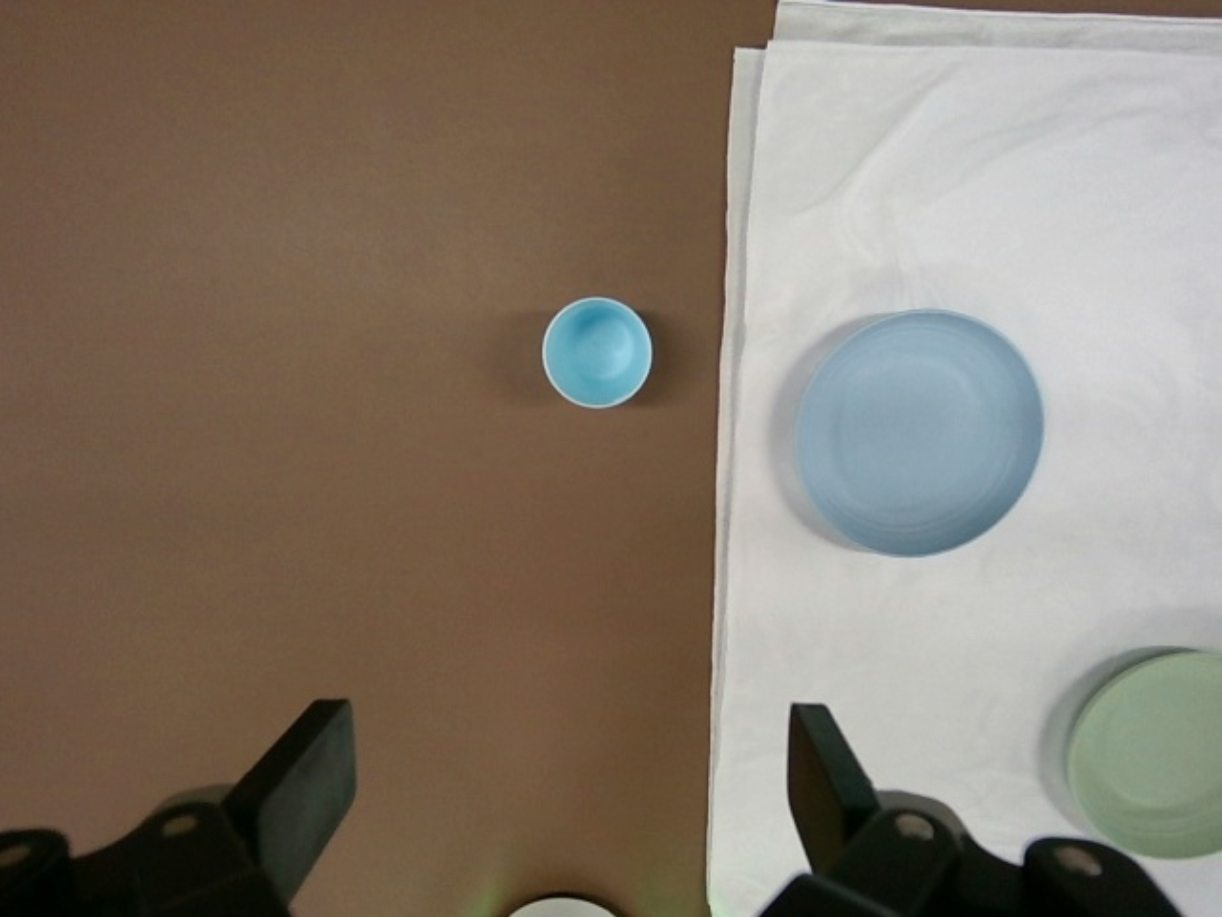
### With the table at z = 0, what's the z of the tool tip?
0.453 metres

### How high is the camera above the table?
0.604 metres

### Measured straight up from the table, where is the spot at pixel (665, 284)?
0.000 metres

